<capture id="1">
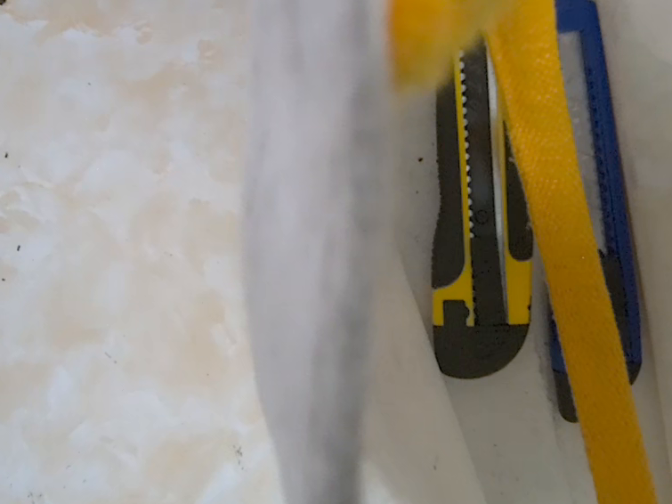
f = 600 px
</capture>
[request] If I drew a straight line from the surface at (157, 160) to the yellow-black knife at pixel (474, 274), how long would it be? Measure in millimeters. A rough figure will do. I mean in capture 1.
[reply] 141
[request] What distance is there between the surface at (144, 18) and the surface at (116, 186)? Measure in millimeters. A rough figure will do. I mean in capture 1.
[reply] 69
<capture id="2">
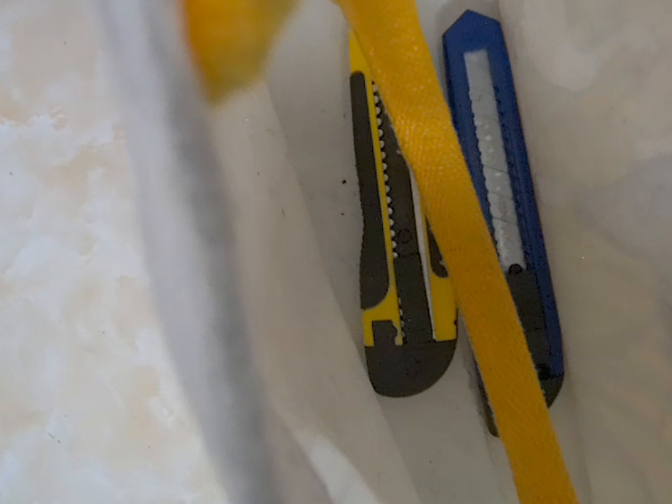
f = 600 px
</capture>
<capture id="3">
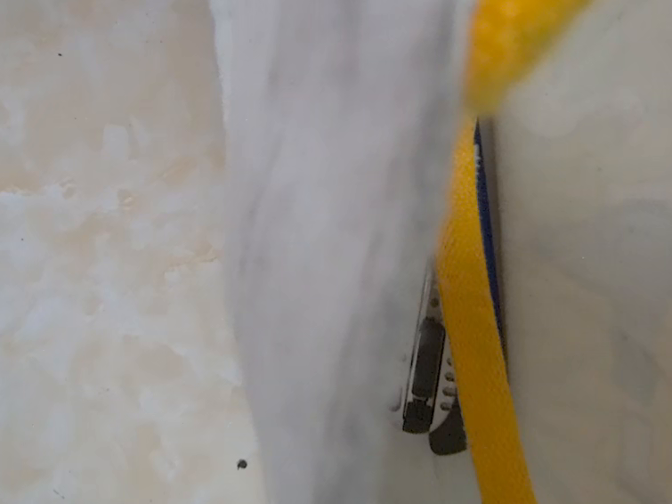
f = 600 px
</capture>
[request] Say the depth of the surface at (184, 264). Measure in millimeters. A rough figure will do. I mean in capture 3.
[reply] 277
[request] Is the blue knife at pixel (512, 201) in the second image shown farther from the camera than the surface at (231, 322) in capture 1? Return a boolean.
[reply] False
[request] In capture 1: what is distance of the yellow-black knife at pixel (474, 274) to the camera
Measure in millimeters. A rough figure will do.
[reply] 242
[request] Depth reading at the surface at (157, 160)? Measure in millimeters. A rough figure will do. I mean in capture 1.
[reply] 258
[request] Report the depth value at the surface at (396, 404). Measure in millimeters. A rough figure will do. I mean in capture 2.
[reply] 255
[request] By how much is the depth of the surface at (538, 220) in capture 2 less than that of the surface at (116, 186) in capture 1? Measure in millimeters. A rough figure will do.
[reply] 35
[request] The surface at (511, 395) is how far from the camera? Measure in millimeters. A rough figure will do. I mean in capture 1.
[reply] 249
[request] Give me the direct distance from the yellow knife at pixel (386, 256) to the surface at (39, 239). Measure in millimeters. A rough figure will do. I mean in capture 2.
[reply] 155
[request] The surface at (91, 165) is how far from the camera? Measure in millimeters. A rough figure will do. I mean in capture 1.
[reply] 260
